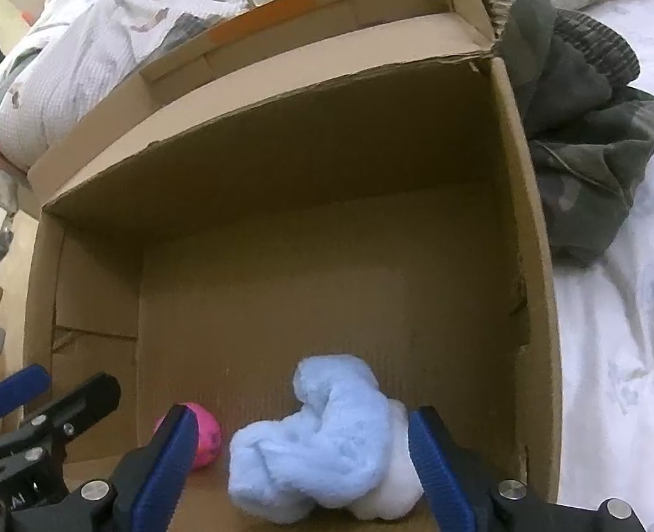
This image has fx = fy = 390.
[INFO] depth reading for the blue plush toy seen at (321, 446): 14.0 cm
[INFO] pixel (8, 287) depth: 164.0 cm
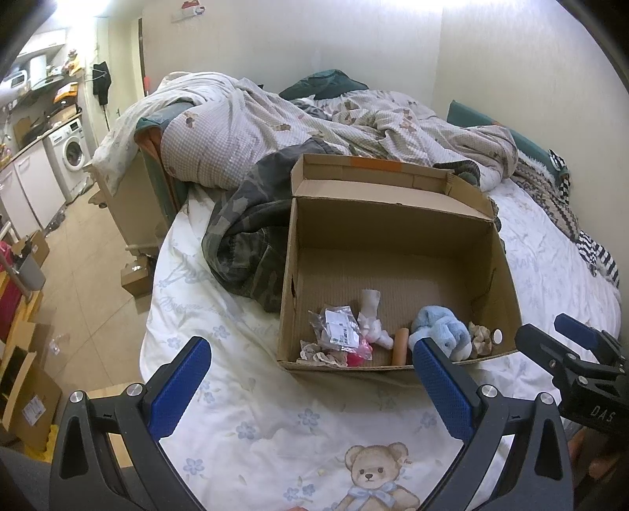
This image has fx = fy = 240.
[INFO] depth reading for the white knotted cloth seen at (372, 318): 28.5 cm
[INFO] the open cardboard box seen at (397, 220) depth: 29.3 cm
